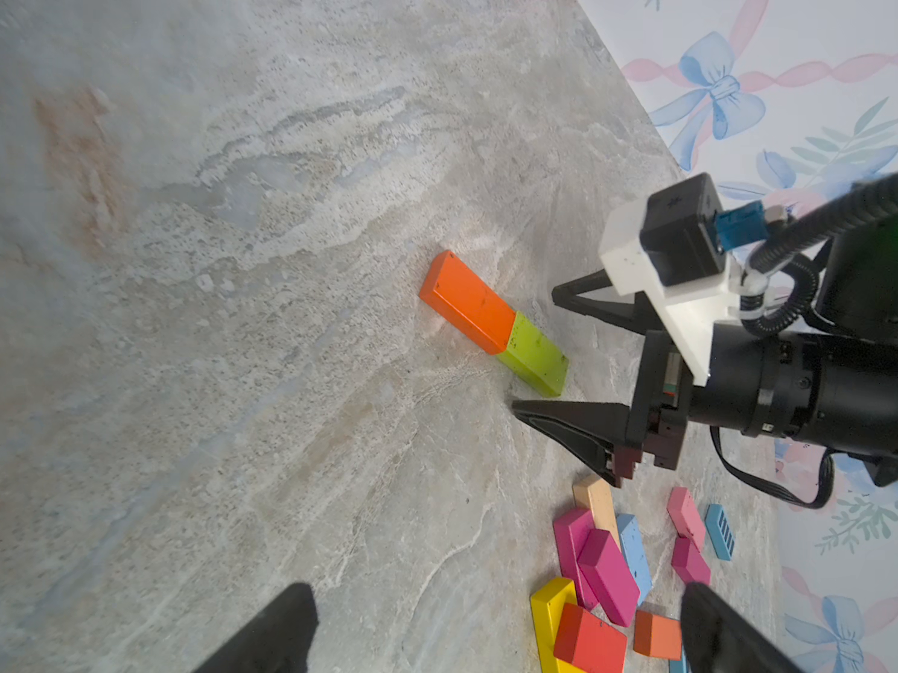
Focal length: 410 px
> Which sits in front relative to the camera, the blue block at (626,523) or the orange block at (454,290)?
The orange block.
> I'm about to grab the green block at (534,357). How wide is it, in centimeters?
About 3.3cm.
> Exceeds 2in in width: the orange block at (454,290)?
No.
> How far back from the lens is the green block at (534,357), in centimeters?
About 27.2cm.
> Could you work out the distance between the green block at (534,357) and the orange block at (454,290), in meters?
About 0.073m.
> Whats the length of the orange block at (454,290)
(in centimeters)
About 6.4cm.
